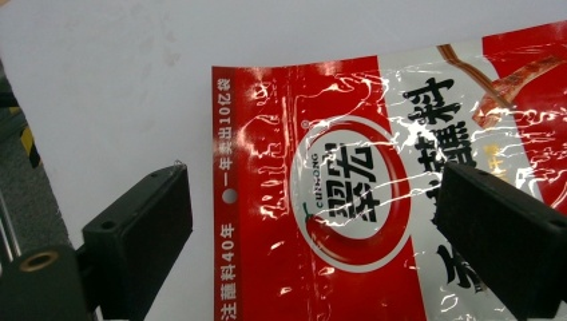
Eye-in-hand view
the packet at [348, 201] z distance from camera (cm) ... 15.7
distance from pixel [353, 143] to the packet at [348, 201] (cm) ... 3.3
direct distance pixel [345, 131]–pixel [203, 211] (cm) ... 9.7
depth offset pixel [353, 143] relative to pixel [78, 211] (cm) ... -2.7
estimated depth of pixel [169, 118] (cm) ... 20.2
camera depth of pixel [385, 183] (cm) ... 15.6
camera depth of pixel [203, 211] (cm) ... 17.5
